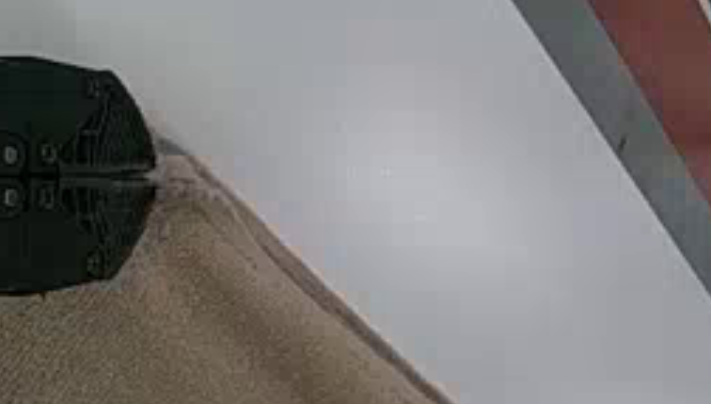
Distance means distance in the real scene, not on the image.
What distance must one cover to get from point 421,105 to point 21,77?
23.6 cm

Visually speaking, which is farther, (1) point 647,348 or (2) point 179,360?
(1) point 647,348

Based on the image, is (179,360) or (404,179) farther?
(404,179)

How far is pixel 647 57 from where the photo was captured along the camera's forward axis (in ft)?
7.828

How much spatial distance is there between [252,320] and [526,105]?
0.247m

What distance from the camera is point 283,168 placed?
283 mm

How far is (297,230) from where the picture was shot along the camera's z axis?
28.4 cm

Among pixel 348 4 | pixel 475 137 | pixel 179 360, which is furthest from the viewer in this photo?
pixel 475 137

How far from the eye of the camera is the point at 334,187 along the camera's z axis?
0.300 meters

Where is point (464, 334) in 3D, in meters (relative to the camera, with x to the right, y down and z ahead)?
(0.062, 0.075, 0.351)

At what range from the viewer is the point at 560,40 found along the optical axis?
196.6cm

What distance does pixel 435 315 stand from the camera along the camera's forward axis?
1.105 ft

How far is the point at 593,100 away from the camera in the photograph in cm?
207.3

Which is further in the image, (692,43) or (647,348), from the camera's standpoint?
(692,43)

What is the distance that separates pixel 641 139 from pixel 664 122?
0.226 m

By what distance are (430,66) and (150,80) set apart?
0.550ft

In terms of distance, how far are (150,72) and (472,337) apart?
0.226m

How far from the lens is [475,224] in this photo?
36.5 centimetres

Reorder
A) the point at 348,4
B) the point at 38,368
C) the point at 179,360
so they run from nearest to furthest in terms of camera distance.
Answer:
the point at 38,368 < the point at 179,360 < the point at 348,4

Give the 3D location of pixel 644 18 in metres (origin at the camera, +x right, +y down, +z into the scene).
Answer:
(1.162, -0.738, 2.409)

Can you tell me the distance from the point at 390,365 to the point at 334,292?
50 mm

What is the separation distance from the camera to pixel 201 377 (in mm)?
241

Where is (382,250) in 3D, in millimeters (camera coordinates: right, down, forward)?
(14, 24, 316)
